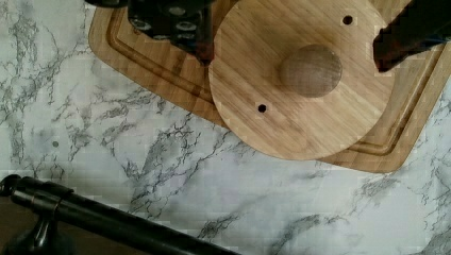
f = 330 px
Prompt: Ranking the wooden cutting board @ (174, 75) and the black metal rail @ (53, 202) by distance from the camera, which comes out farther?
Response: The wooden cutting board

